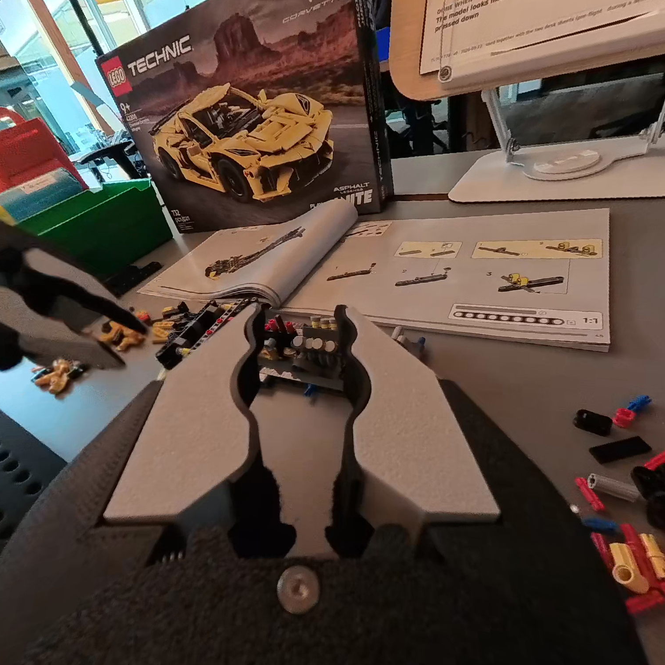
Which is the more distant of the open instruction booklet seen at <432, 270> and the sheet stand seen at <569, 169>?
The sheet stand
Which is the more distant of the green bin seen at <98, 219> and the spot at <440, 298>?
The green bin seen at <98, 219>
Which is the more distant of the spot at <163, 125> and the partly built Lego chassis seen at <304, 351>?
The spot at <163, 125>
